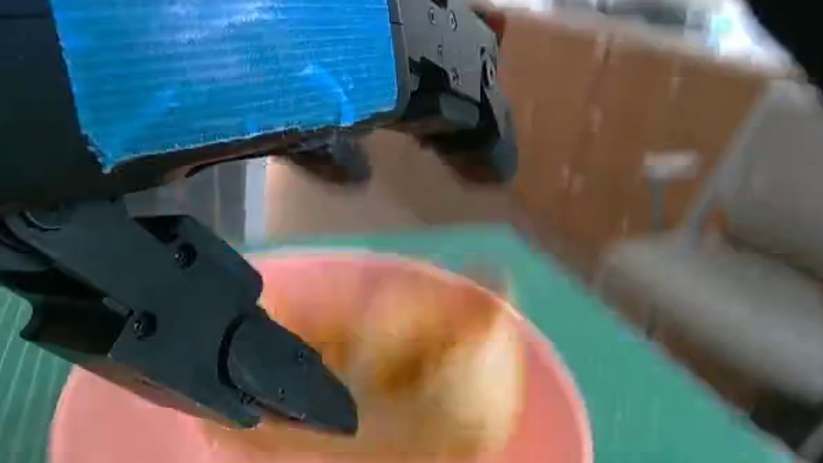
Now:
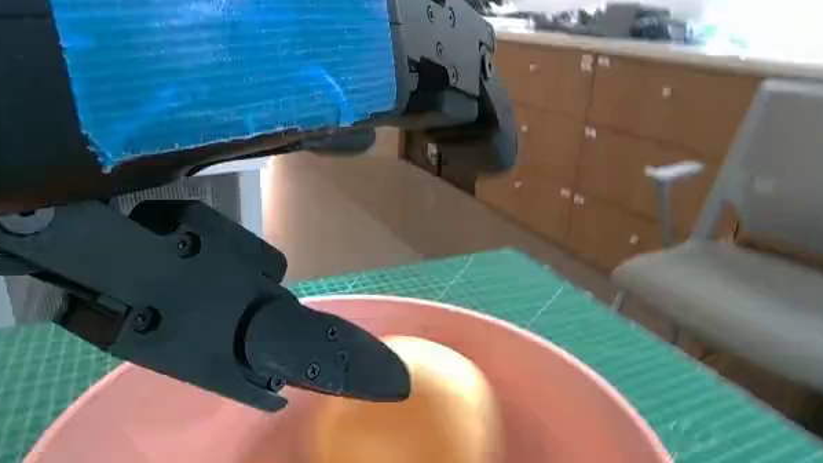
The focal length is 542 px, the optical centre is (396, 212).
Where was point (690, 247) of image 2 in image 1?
[678, 237]
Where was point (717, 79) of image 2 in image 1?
[727, 74]
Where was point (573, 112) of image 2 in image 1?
[582, 91]
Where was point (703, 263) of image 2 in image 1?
[688, 254]
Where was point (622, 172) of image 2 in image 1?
[623, 157]
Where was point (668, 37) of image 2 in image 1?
[683, 25]
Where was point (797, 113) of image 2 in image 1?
[798, 117]
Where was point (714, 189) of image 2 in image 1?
[708, 183]
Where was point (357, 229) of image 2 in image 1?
[357, 187]
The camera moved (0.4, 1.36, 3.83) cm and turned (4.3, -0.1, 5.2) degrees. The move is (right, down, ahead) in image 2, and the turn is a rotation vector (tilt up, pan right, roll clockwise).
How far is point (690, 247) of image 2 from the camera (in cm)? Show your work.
Same point in image 1: (678, 237)
Lens distortion: small
Corrected for the turn = (678, 237) rotated by (-4.3, 0.1, -5.2) degrees = (683, 252)
Shift in x = 683 - 690 = -7 px, too small to triangulate
Estimated depth ≈ 127.6 cm
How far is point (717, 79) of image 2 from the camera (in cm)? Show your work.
Same point in image 1: (727, 74)
Lens distortion: small
Corrected for the turn = (727, 74) rotated by (-4.3, 0.1, -5.2) degrees = (711, 88)
Shift in y = 88 - 79 = 9 px, too small to triangulate
Estimated depth ≈ 150.6 cm
